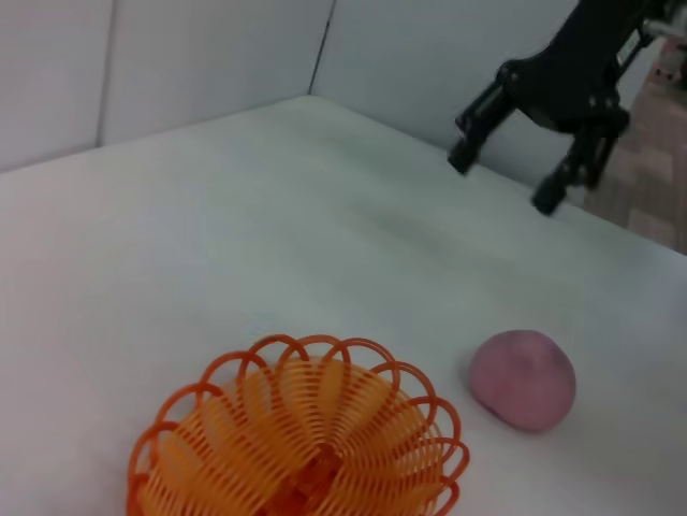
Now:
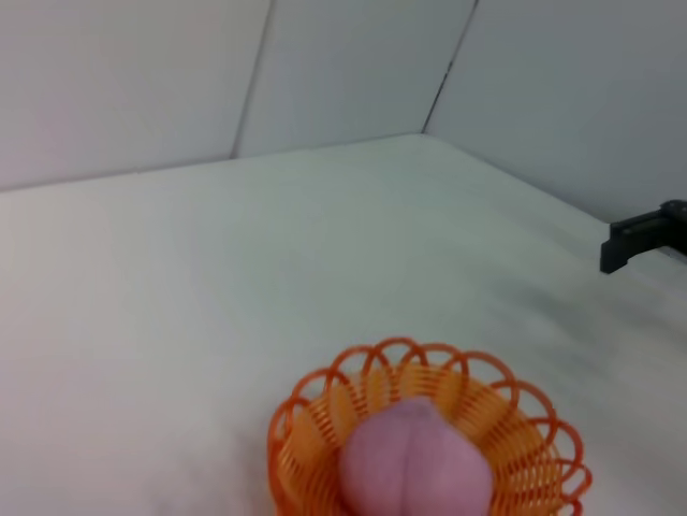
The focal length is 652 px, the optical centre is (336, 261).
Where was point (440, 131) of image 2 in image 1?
[327, 90]
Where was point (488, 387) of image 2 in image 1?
[370, 372]
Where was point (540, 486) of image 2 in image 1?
[423, 468]
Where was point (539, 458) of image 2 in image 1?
[421, 439]
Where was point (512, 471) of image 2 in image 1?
[397, 455]
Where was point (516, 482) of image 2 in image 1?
[401, 466]
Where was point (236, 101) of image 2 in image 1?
[91, 86]
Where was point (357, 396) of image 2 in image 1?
[234, 405]
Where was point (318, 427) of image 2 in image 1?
[191, 446]
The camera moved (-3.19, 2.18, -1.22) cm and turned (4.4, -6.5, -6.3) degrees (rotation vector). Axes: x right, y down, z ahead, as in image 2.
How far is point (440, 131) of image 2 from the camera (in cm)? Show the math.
Same point in image 1: (327, 90)
Lens distortion: small
With the camera's turn undone = (327, 90) rotated by (-4.4, 6.5, 6.3) degrees = (417, 146)
Shift in x = 417 - 440 = -23 px
Pixels from centre = 417 - 336 = 81 px
Depth = (focal length × move right - pixels from centre × move ahead) / shift = (652 × (-3.19) - 81 × (-1.22)) / (-23) = (-2079.88 - (-98.82)) / (-23) = -1981.06 / (-23) = 86.1 cm
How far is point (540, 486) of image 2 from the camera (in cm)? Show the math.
Same point in image 1: (423, 468)
Lens distortion: small
With the camera's turn undone = (423, 468) rotated by (-4.4, 6.5, 6.3) degrees = (476, 542)
Shift in x = 476 - 540 = -64 px
Pixels from centre = 476 - 336 = 140 px
Depth = (focal length × move right - pixels from centre × move ahead) / shift = (652 × (-3.19) - 140 × (-1.22)) / (-64) = (-2079.88 - (-170.8)) / (-64) = -1909.08 / (-64) = 29.8 cm
